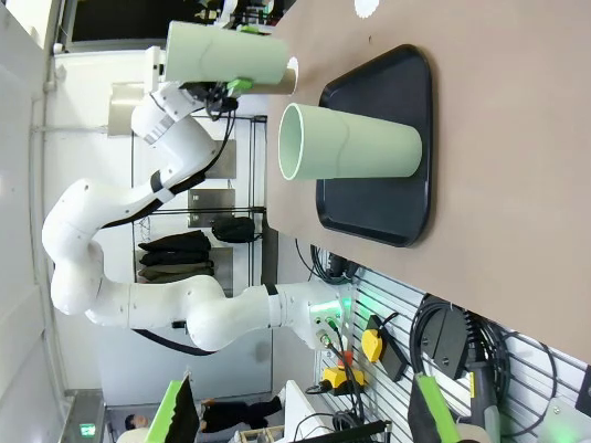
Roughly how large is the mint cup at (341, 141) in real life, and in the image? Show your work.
Actual span: about 17.4 cm
Endpoints: (278, 141), (421, 141)
Apparent span = 421 - 278 = 143 px
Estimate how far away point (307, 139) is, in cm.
39.7
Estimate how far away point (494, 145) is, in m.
0.34
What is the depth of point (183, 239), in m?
3.97
